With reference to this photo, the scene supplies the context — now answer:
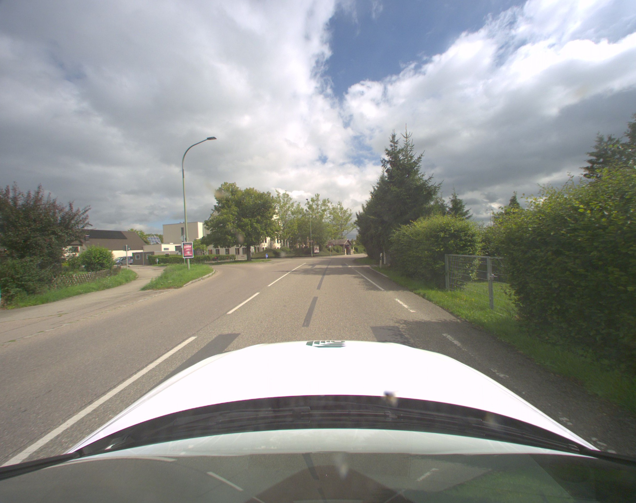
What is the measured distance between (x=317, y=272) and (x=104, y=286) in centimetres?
1212

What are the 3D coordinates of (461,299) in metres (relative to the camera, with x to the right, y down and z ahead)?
(4.10, 1.44, 7.02)

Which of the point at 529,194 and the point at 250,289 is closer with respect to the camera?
the point at 529,194

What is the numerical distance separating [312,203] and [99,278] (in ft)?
143

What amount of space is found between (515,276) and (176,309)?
25.7ft

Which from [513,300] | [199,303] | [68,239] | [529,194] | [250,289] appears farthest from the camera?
[68,239]

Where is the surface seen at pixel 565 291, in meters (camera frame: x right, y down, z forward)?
(3.49, 0.59, 3.41)

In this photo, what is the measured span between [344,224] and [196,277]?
5942cm

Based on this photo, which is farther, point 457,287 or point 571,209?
point 457,287

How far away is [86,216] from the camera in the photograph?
39.4ft

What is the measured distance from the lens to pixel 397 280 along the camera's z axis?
34.9ft

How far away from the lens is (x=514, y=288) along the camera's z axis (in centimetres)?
445

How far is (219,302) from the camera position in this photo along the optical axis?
7237mm

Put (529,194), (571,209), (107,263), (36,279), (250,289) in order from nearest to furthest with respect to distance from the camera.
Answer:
1. (571,209)
2. (529,194)
3. (250,289)
4. (36,279)
5. (107,263)

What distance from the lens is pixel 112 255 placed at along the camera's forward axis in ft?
54.6

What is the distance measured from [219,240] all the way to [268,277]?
75.6ft

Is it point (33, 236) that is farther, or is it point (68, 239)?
point (68, 239)

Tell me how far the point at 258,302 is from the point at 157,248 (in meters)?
64.3

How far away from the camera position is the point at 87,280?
44.3 ft

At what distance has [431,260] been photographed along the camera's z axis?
8814 mm

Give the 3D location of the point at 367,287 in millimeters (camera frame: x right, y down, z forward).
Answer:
(1711, 1412, 9068)

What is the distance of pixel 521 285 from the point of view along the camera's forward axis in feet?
14.1

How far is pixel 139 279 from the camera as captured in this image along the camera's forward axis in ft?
59.6
